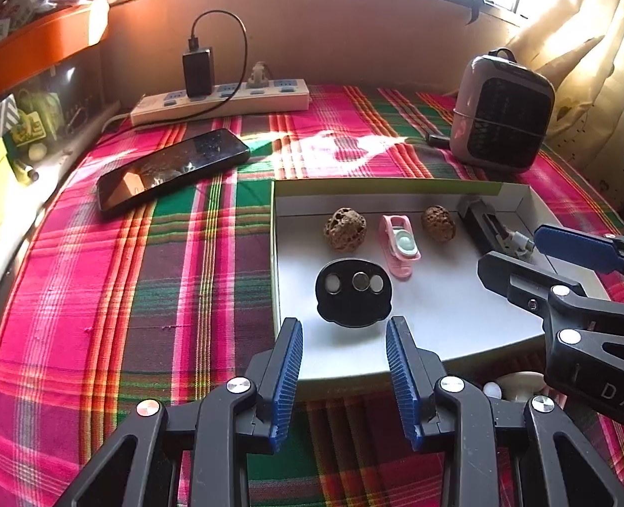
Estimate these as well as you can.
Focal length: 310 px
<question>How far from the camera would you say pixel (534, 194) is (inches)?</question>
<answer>Estimated at 9.0 inches.</answer>
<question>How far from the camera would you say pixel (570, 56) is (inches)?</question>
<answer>Estimated at 12.6 inches.</answer>
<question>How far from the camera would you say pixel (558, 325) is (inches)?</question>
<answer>Estimated at 3.0 inches.</answer>
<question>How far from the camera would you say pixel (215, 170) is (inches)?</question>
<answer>Estimated at 10.9 inches.</answer>
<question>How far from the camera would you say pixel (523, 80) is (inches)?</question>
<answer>Estimated at 8.9 inches.</answer>
